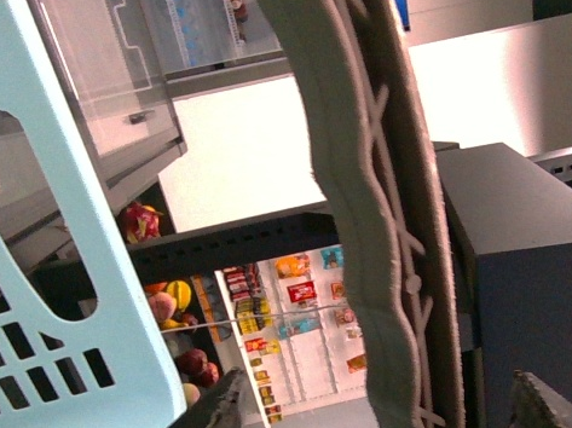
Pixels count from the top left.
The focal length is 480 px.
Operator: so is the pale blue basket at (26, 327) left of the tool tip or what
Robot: yes
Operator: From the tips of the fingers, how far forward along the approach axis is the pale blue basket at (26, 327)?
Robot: 115 mm
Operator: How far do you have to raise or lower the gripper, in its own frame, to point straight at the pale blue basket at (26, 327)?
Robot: 65 mm down
